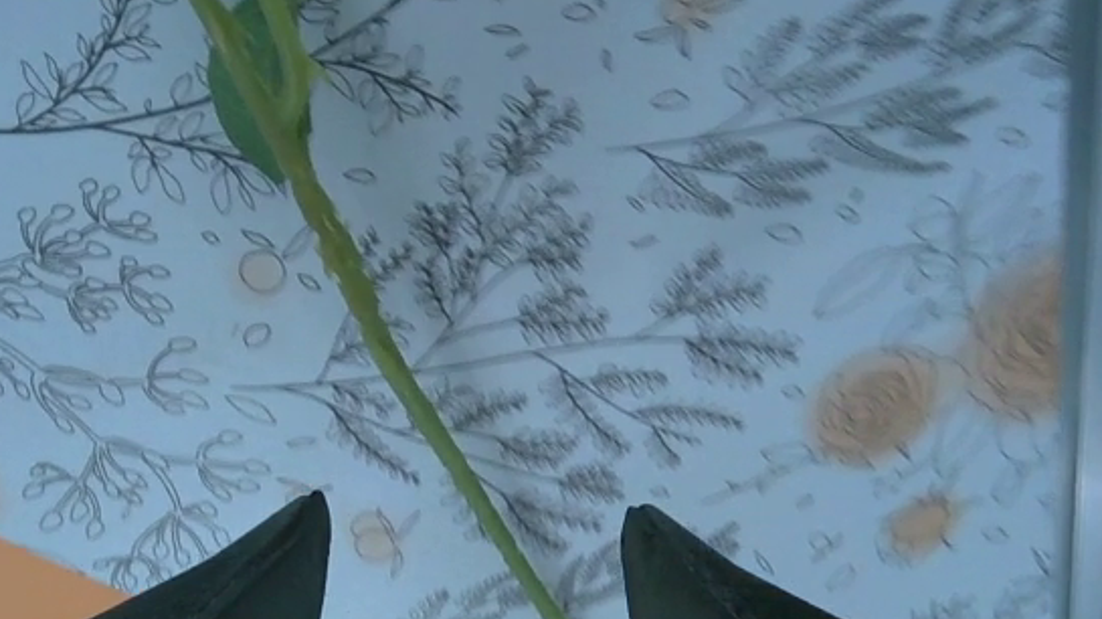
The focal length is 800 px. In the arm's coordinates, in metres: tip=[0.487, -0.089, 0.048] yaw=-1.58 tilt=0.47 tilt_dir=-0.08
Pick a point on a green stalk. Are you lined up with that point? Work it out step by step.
Green stalk: pixel (269, 110)
Where the gripper would land: (471, 459)
Offset right in the picture: about -0.035 m
Offset up in the picture: about 0.071 m
Picture right, in the arm's axes = (cos(yaw), sin(yaw)) = (cos(-1.58), sin(-1.58)) = (-0.009, -1.000)
Picture up, in the arm's axes = (-sin(yaw), cos(yaw)) = (1.000, -0.009)
Move = offset right * picture right + offset up * picture up = -0.035 * (-0.009, -1.000) + 0.071 * (1.000, -0.009) = (0.071, 0.034) m
Target = tip + move = (0.487, -0.089) + (0.071, 0.034) = (0.558, -0.055) m
Length of the move = sqrt(0.071^2 + 0.034^2) = 0.079 m
Lined up (within 0.02 m)? 0.079 >= 0.02, so no
